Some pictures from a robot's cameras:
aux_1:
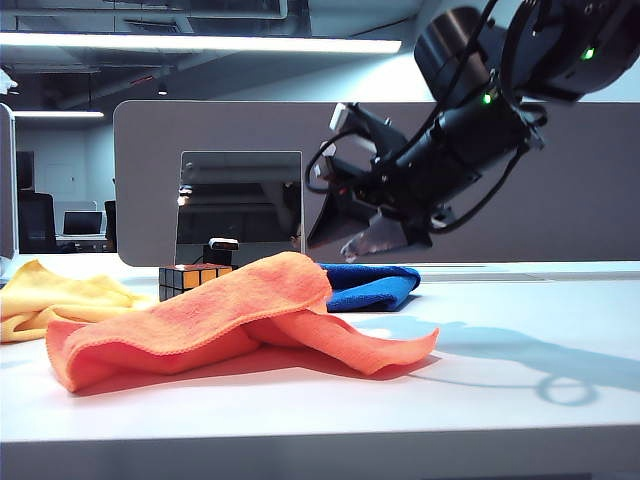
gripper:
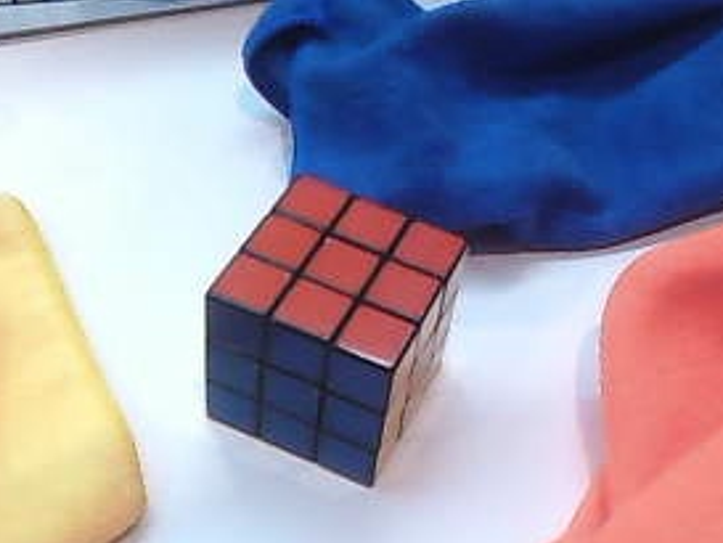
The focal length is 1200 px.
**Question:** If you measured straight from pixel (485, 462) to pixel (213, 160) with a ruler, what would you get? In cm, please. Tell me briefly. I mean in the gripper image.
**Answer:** Around 16.0 centimetres.

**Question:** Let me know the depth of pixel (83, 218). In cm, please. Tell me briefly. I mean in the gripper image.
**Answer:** Roughly 42.3 centimetres from the viewpoint.

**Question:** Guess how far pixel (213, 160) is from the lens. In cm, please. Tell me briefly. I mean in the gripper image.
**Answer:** Depth: 45.0 centimetres.

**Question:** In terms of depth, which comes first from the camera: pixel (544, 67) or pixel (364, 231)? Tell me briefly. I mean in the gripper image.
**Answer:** Pixel (364, 231) is the nearer one.

